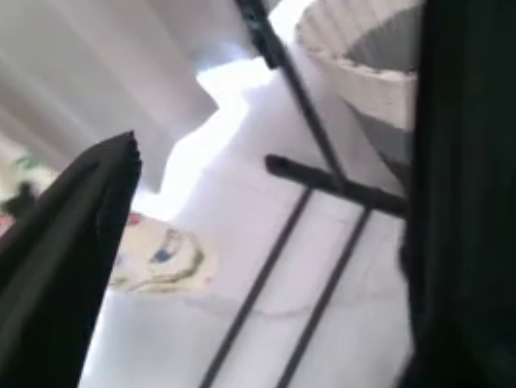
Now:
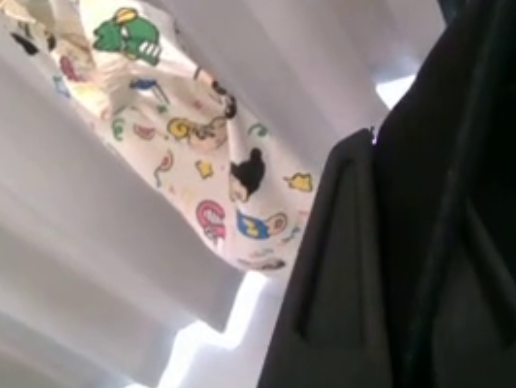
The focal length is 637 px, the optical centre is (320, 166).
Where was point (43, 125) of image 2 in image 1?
out of view
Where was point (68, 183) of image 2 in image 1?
out of view
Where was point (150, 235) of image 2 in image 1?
out of view
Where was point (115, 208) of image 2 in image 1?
out of view
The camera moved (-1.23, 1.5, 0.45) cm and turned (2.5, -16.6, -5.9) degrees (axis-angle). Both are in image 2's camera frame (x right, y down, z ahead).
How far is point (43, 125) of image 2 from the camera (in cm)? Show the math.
Same point in image 1: out of view, so can't triangulate
Depth ≈ 100.9 cm
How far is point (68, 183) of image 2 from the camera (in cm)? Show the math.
Same point in image 1: out of view, so can't triangulate
Depth ≈ 108.9 cm
